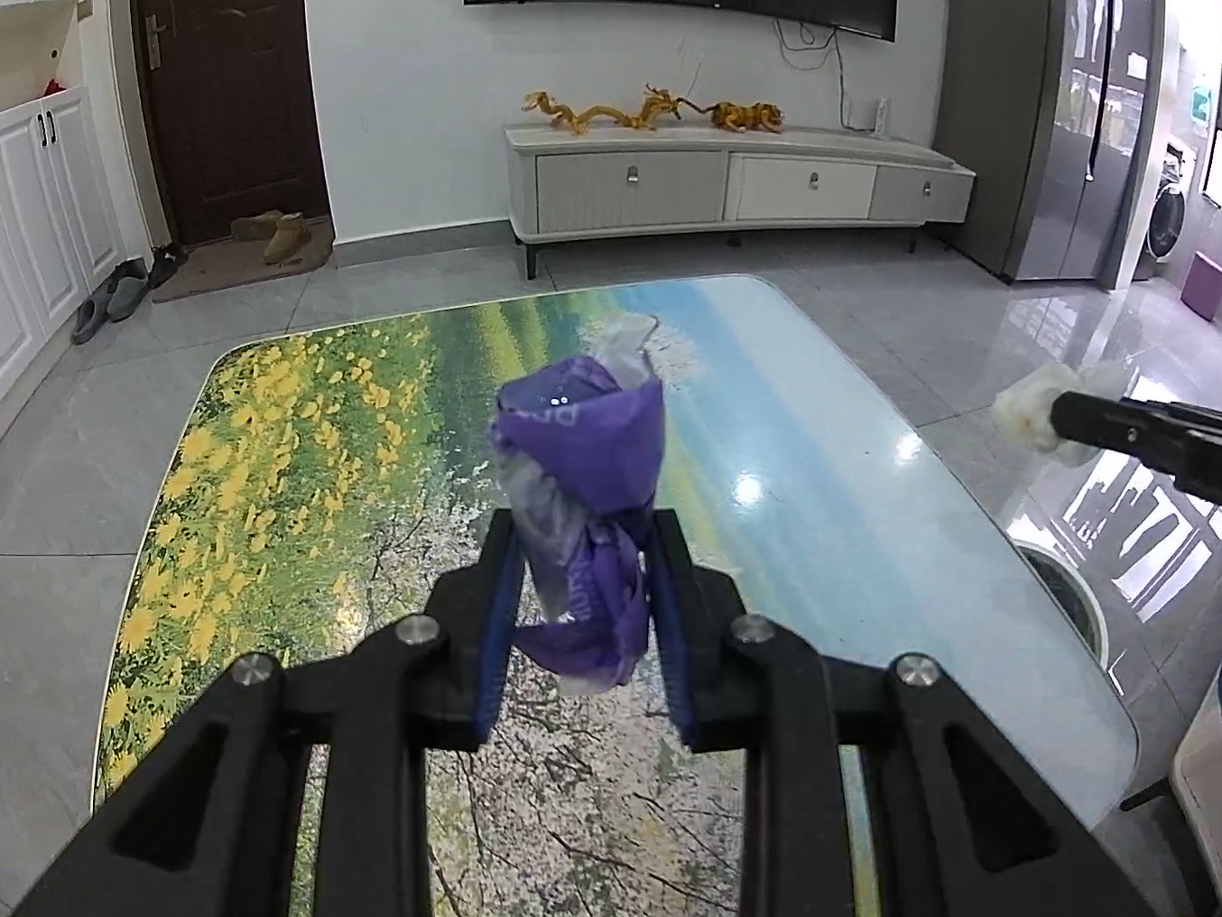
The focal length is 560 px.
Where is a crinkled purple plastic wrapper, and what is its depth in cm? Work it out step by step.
Pixel: (576, 433)
Opposite edges: (513, 515), (651, 511)
Apparent size = √((651 − 513)² + (515 − 511)²) = 138 px
True size ≈ 2.7 cm
Depth = focal length × true size / apparent size = 560 × 2.7 / 138 = 11.0 cm
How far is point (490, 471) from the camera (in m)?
0.359
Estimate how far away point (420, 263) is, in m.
1.760
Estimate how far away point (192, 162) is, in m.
1.858
